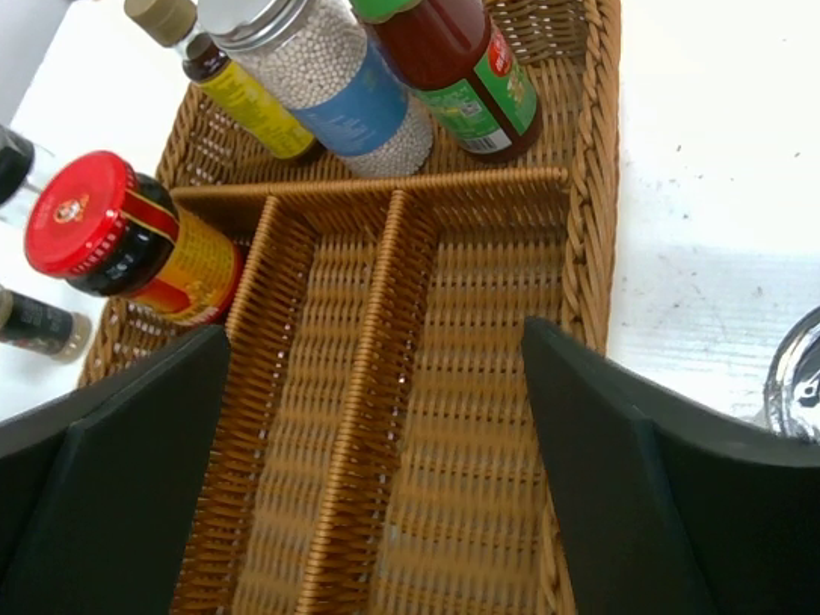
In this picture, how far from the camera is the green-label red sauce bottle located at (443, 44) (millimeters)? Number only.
258
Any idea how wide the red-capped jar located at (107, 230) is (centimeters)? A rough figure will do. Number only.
6
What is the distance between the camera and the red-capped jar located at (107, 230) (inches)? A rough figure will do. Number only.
10
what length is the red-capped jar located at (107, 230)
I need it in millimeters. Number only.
108
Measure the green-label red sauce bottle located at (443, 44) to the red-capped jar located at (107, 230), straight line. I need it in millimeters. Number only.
170
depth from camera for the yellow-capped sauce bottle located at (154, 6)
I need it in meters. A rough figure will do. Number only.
0.29
